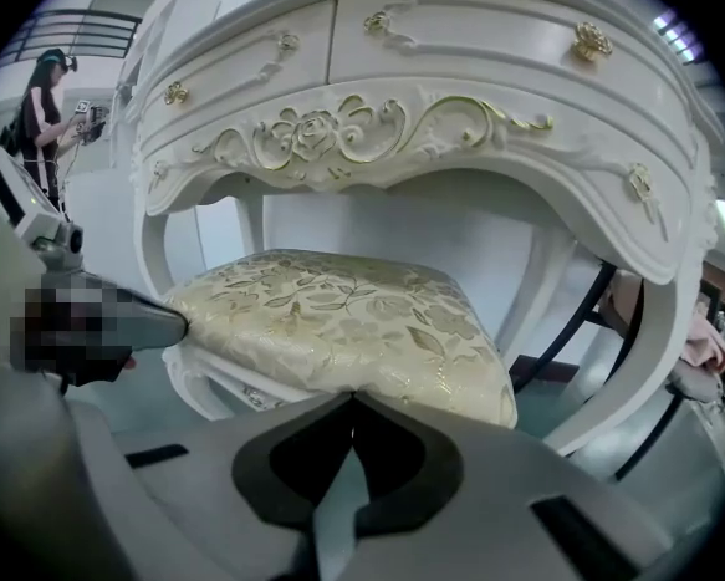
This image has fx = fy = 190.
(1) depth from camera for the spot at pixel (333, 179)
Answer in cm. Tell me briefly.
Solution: Its depth is about 13.6cm.
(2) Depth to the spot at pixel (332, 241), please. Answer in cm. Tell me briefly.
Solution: Its depth is about 61.8cm.
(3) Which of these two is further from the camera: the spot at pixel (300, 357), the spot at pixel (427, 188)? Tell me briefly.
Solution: The spot at pixel (427, 188) is the more distant one.
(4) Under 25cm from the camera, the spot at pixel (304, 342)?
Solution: Yes.
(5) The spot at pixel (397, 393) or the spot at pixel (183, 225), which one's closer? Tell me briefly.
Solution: The spot at pixel (397, 393) is nearer.
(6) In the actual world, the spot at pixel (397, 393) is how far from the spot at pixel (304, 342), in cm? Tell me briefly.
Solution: Just about 6.6cm.
